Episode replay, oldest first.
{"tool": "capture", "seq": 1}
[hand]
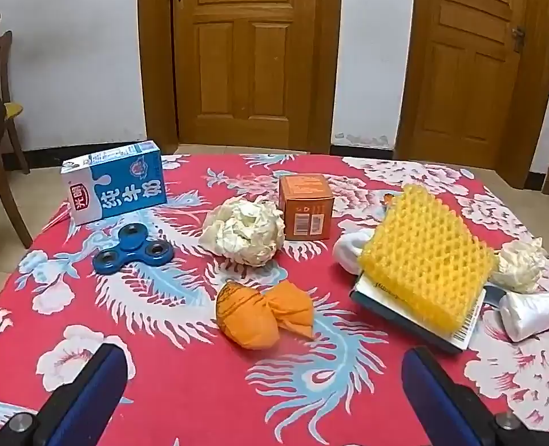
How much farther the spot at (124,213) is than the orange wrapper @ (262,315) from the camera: 144 millimetres.
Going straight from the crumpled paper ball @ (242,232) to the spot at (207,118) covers 1882 millimetres.
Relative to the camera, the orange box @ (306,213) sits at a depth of 307 millimetres.
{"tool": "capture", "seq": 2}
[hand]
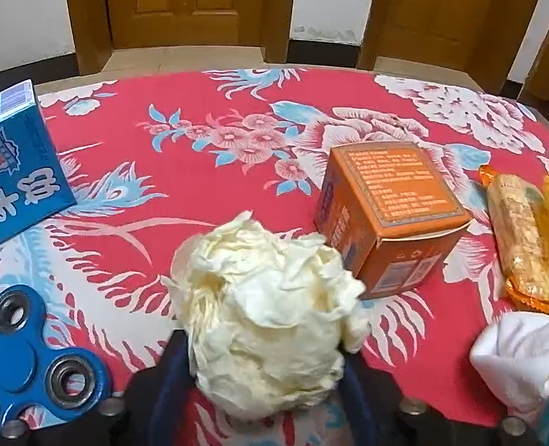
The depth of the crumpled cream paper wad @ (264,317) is 87 millimetres.
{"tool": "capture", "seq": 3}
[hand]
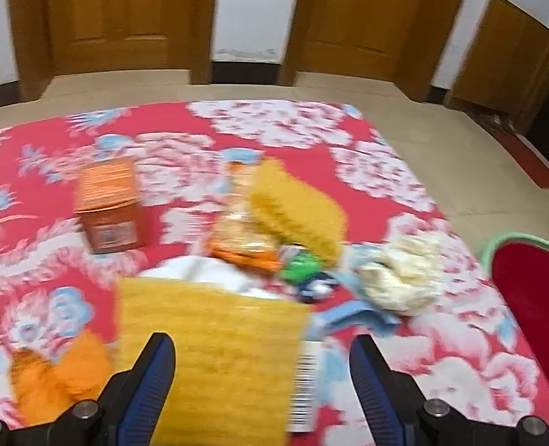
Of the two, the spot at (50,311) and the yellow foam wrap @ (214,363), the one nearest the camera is the yellow foam wrap @ (214,363).
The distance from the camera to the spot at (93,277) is 212 millimetres.
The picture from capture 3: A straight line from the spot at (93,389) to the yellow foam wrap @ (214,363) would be 76 millimetres long.
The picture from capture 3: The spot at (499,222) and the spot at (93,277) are 1544 millimetres apart.
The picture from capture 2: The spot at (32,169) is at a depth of 136 millimetres.
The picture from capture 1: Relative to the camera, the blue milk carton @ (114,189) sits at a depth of 341 millimetres.
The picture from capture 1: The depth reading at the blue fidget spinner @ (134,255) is 285 millimetres.
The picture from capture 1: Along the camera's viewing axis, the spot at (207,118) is 2001 millimetres out.
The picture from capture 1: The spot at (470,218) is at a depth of 376 millimetres.
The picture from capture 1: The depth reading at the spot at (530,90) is 1628 millimetres.
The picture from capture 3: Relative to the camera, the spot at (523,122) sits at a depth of 2135 millimetres.
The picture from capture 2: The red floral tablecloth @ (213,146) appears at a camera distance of 202 millimetres.
